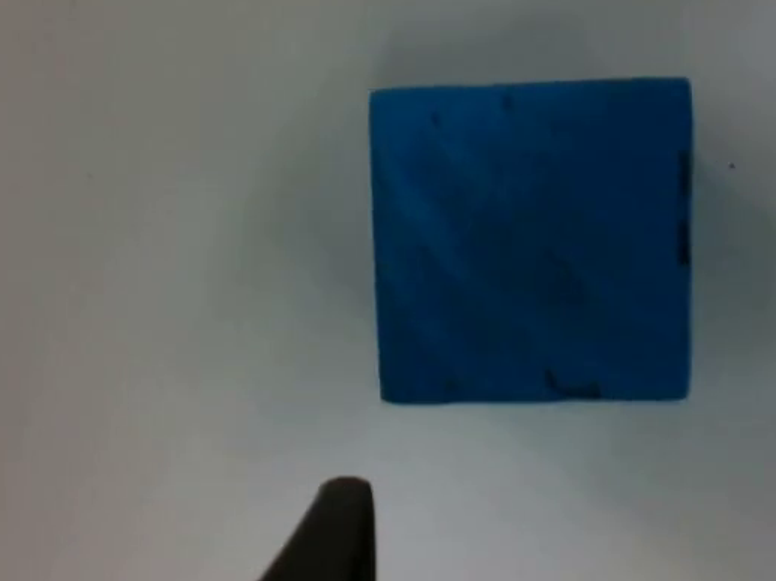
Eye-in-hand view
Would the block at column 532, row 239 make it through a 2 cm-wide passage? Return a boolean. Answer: false
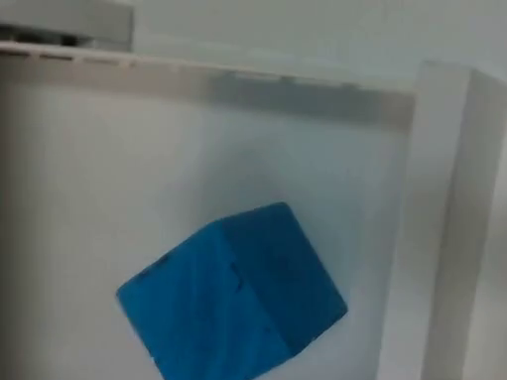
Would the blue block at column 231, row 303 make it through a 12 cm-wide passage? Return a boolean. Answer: true
